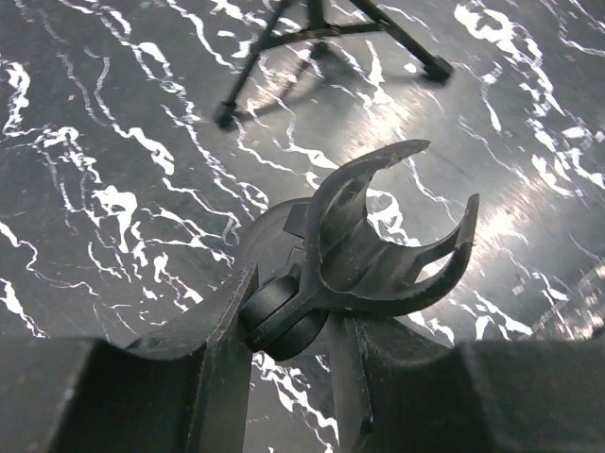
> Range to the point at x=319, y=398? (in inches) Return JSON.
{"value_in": 2.8}
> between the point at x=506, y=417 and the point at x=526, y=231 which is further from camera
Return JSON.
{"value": "point at x=526, y=231"}
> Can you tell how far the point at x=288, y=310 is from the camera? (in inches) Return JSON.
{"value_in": 3.7}
